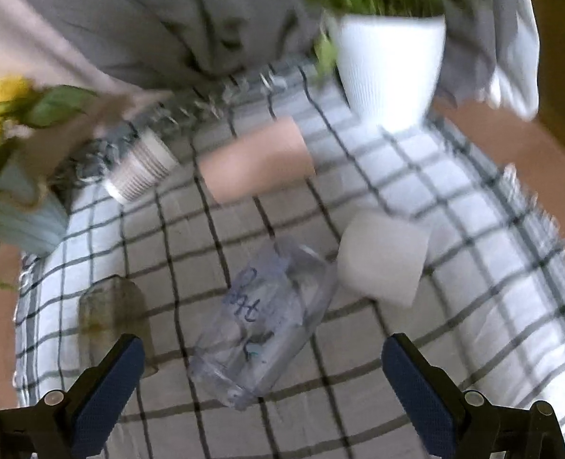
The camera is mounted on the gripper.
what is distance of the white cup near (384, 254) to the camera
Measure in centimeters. 19.7 centimetres
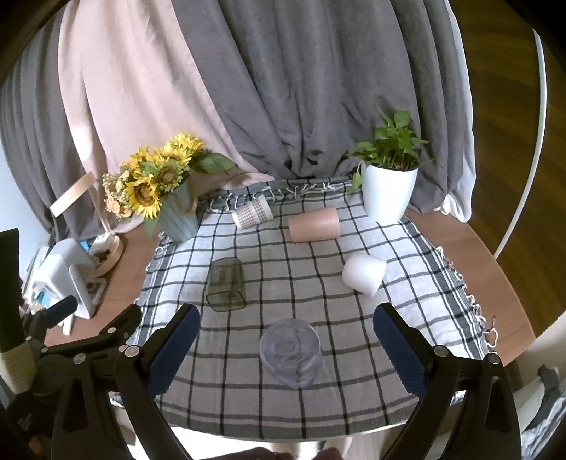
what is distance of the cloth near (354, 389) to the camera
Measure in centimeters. 25.3 centimetres
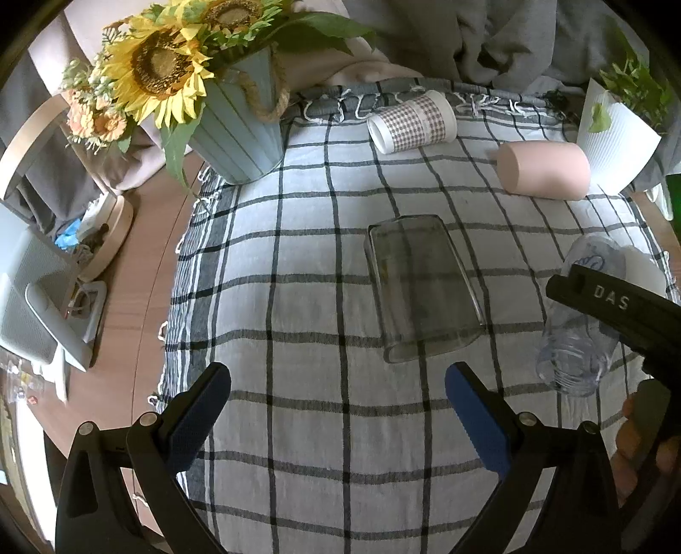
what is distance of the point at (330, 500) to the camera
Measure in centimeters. 14.8 centimetres
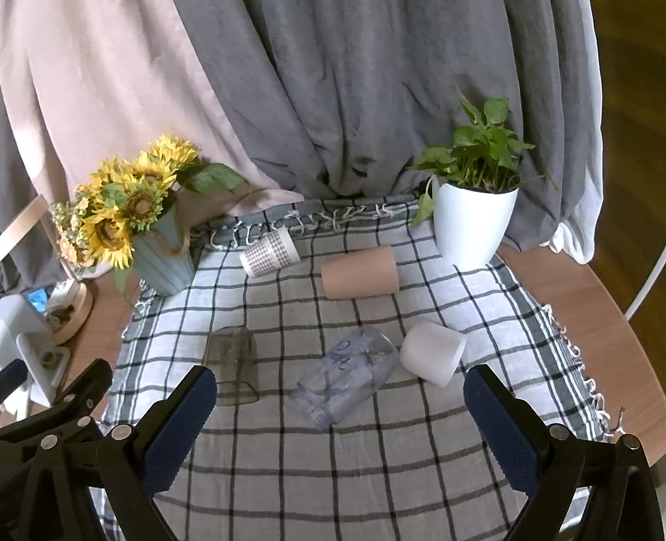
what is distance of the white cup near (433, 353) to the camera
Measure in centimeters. 31.1 centimetres
